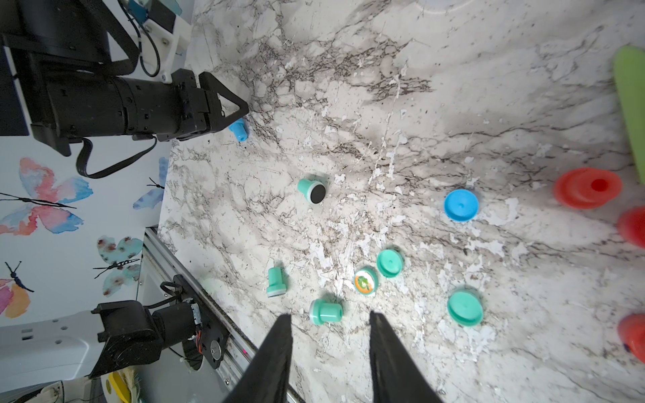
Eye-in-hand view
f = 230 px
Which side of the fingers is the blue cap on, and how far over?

right 11.9 centimetres

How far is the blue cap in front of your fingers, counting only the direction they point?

11.5 centimetres

